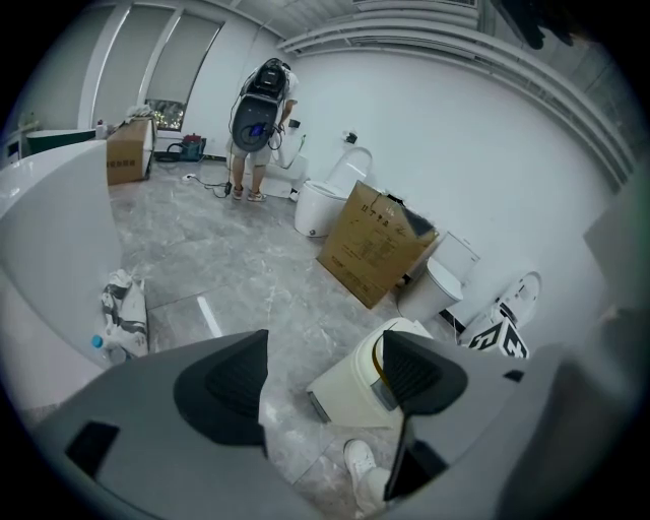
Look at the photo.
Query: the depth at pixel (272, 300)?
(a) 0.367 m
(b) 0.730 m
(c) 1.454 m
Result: (b)
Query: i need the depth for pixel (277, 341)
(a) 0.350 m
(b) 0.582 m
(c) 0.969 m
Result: (b)
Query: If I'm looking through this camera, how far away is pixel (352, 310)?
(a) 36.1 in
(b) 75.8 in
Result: (a)
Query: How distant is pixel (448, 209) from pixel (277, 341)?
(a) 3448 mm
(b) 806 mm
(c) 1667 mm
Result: (c)
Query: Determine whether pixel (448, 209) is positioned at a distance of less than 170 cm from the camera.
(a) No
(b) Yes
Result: (b)
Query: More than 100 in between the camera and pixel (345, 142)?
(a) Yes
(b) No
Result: (b)
